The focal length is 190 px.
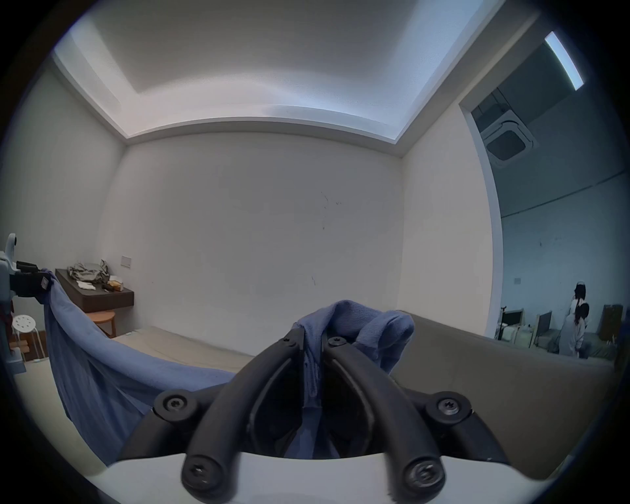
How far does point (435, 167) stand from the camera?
103.4 centimetres

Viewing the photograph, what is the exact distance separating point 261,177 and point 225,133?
0.670 m

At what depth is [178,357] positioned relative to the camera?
0.872 meters

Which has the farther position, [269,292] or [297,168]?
[297,168]

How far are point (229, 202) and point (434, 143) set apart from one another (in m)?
1.623

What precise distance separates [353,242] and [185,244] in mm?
1337

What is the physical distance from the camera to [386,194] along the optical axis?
1.461m

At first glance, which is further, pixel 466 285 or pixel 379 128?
pixel 379 128

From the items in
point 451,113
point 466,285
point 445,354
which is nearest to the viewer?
point 445,354

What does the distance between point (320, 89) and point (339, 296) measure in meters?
1.736

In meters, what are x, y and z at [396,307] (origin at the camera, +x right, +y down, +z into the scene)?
(0.649, 0.440, 1.362)

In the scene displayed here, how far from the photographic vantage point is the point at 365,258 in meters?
1.384

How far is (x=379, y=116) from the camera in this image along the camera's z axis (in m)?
1.403

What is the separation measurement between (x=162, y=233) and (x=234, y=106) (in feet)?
4.438

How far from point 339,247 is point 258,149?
1.081 meters

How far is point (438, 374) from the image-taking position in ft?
2.168

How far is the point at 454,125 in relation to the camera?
30.91 inches

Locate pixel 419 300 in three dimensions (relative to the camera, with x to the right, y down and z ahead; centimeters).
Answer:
(69.8, 32.4, 109.6)

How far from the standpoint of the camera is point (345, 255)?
4.500 ft

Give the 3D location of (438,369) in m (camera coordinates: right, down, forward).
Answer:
(0.617, 0.584, 0.674)

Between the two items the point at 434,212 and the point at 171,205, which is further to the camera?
the point at 171,205

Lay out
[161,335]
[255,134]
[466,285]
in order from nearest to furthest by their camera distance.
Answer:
[466,285]
[161,335]
[255,134]

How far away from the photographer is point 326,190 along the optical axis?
1.415 metres
